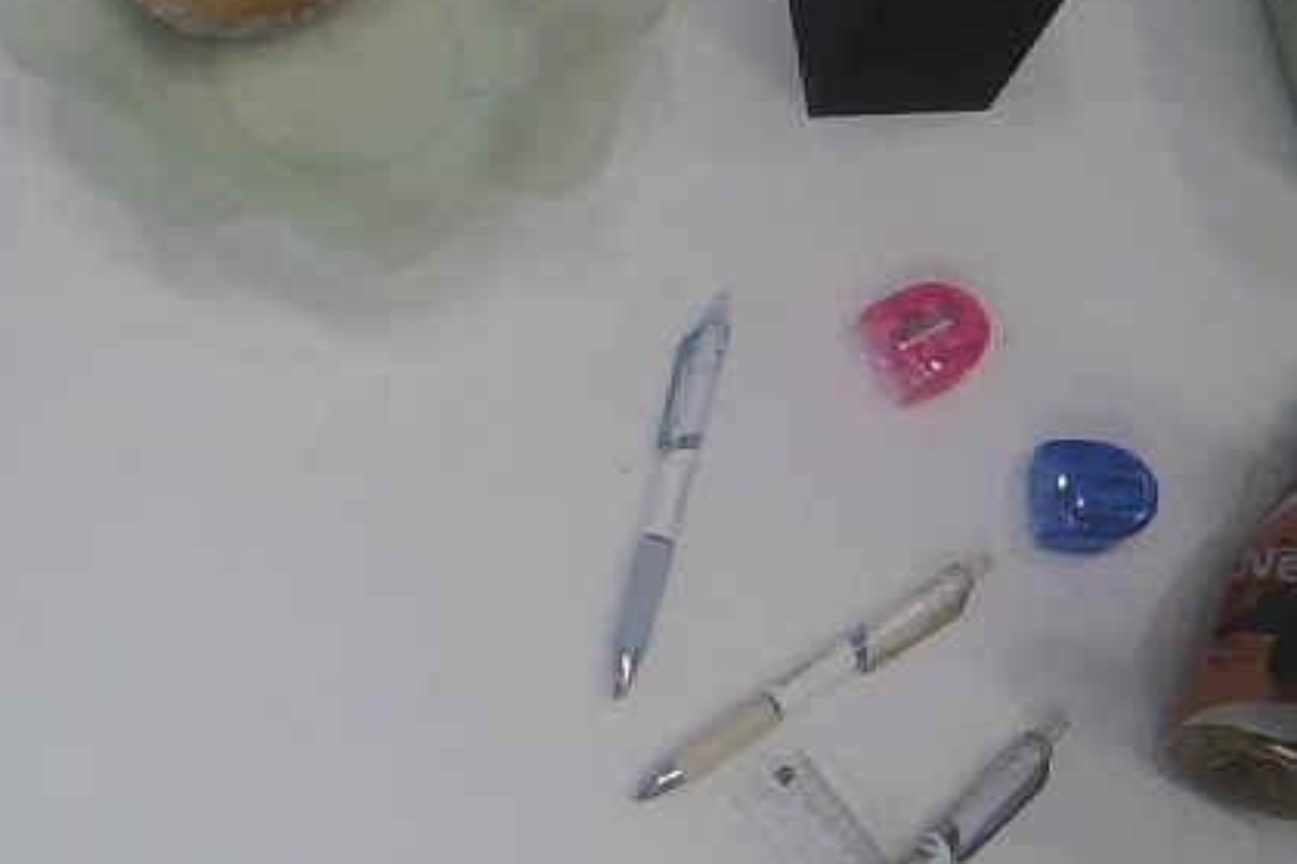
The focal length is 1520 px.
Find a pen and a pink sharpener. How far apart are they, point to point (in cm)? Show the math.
Pen: at (917, 614), depth ≈ 50.5 cm
Pink sharpener: at (927, 336), depth ≈ 52.5 cm
Offset across the image ≈ 9.6 cm
Depth offset = 52.5 - 50.5 = 2.0 cm
Straight-line distance = √(offset across the image² + depth offset²) = √(9.6² + 2.0²) = 9.8 cm
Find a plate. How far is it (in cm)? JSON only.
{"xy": [472, 72], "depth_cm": 55.0}
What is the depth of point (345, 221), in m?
0.522
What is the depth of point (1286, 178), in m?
0.575
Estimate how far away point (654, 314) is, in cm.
53.5
